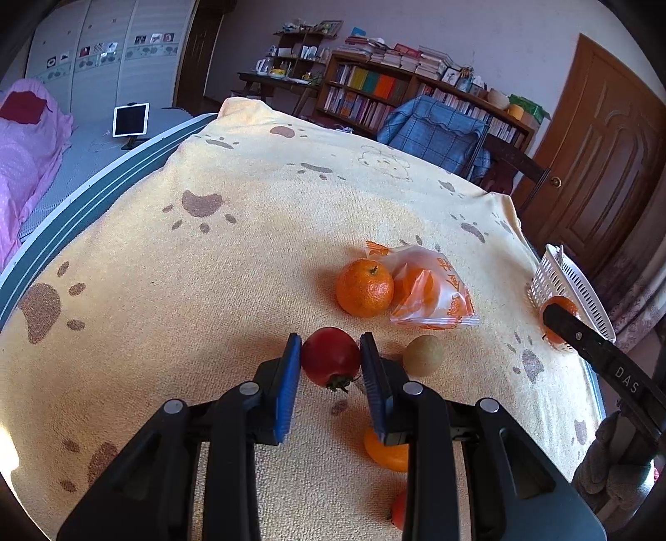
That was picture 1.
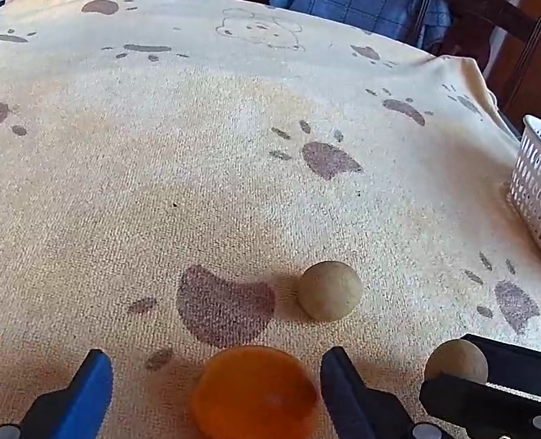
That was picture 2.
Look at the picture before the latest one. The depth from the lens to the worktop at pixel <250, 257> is 184 millimeters.
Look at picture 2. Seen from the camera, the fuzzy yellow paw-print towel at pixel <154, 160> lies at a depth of 220 millimeters.
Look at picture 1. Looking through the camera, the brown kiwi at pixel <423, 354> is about 146 millimeters away.
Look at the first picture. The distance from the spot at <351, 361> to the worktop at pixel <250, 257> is 113 millimeters.
